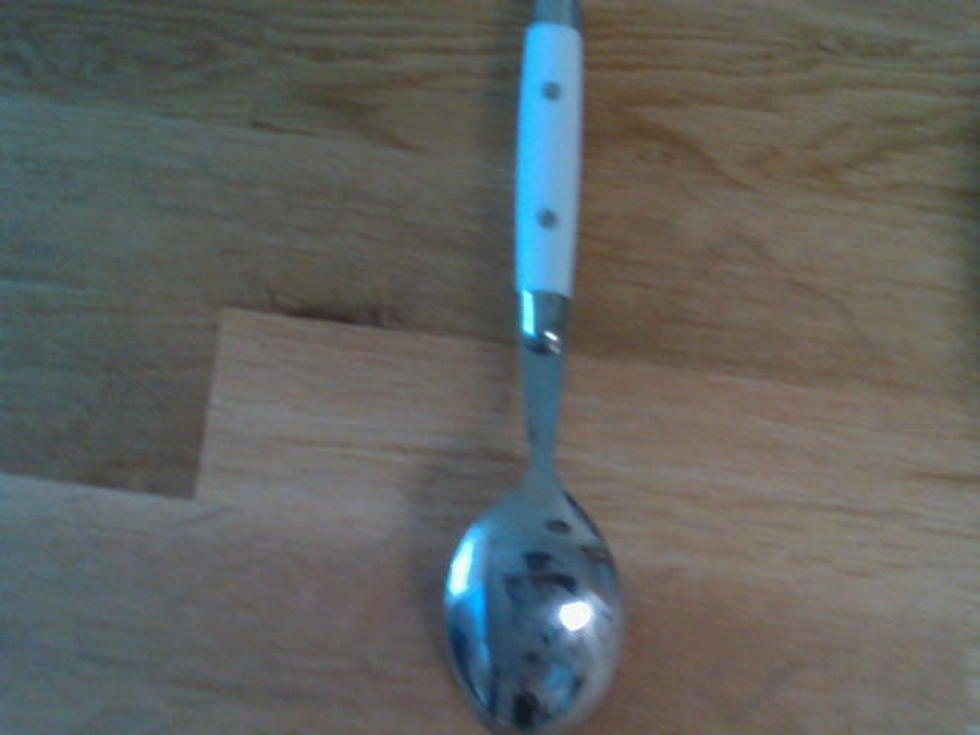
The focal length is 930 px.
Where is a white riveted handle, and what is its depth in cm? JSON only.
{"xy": [548, 123], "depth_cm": 24.9}
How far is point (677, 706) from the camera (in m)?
0.235
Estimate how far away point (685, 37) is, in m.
0.269
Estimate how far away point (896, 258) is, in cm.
25.5
